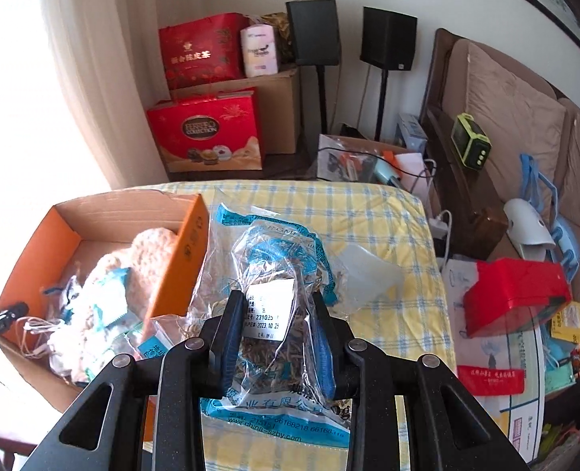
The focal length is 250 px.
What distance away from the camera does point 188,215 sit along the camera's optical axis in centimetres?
21.6

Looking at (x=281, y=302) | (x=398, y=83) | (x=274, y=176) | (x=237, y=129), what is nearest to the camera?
(x=281, y=302)

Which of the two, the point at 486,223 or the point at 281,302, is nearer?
the point at 281,302

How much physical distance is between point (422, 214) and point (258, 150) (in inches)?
19.28

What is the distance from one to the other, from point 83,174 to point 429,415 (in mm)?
653

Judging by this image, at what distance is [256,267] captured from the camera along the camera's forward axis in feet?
0.408

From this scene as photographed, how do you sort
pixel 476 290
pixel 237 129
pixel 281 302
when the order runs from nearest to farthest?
pixel 281 302 < pixel 476 290 < pixel 237 129

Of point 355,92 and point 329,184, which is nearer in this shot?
point 329,184

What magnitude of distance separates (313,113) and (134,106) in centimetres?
68.9

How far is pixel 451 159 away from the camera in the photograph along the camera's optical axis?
0.517m

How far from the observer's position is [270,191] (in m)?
0.383

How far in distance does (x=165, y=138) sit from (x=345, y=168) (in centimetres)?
54.4

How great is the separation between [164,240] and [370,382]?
271 mm

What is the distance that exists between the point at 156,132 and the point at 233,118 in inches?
9.88

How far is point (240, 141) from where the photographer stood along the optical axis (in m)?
0.651

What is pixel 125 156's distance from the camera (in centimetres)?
46.4

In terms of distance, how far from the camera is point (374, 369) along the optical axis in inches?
2.50

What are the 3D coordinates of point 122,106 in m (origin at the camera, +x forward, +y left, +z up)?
(0.412, 0.377, 0.296)

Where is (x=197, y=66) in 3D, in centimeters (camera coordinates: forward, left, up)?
(53.9, 25.2, 47.5)

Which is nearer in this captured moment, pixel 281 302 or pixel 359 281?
pixel 281 302

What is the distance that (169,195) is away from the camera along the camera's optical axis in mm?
254

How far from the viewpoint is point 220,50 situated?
1.674 feet

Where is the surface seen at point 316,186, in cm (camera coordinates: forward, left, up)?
(38.6, -4.2, 7.7)
